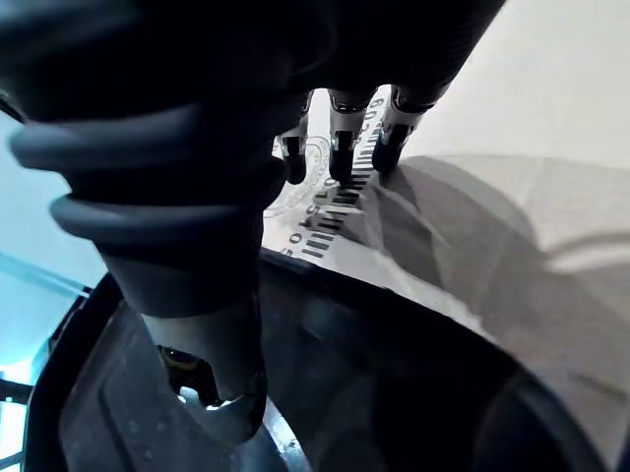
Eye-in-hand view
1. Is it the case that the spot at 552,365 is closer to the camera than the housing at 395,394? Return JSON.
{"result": true}
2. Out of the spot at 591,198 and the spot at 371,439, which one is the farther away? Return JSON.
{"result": "spot at 371,439"}
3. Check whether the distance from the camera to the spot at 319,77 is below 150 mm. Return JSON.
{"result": true}
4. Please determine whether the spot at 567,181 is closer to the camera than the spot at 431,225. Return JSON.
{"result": true}
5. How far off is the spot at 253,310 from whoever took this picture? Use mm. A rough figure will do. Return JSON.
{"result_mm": 73}
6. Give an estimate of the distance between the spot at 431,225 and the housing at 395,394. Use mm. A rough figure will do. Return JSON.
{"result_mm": 75}
